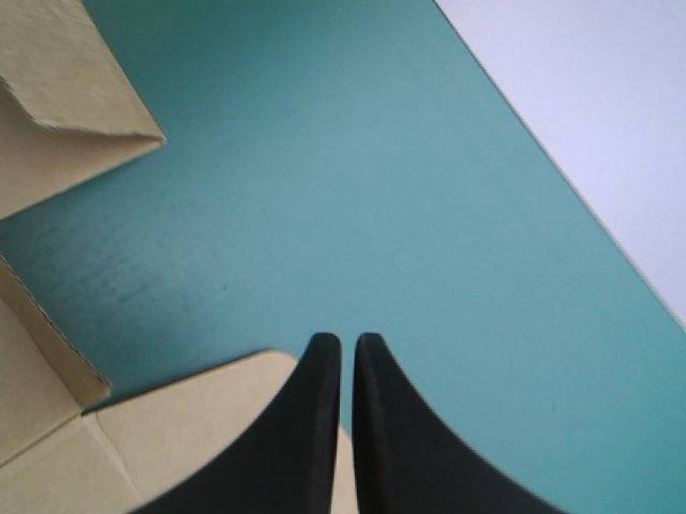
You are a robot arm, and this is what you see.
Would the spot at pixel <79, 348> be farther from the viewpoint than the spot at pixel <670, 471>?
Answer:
no
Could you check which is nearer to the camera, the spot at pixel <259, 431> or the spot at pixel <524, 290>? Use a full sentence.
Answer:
Of the spot at pixel <259, 431> and the spot at pixel <524, 290>, the shallower in depth is the spot at pixel <259, 431>.
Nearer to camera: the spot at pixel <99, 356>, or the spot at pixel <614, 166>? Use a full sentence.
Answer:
Between the spot at pixel <99, 356> and the spot at pixel <614, 166>, the one that comes first in depth is the spot at pixel <99, 356>.
